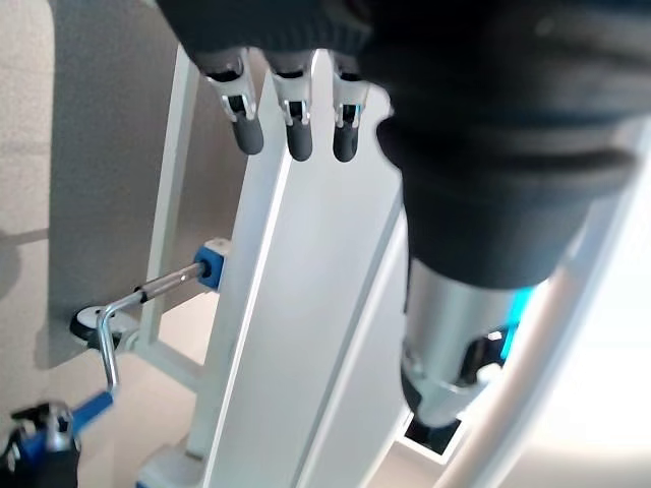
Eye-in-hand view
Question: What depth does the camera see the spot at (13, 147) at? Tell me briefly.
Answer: Its depth is about 50.5 cm.

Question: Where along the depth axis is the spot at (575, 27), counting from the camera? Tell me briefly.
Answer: It's 4.2 cm away.

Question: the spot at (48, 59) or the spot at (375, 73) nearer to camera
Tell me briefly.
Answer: It's the spot at (375, 73).

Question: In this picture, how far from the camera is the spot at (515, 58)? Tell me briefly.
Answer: Roughly 4.5 cm from the viewpoint.

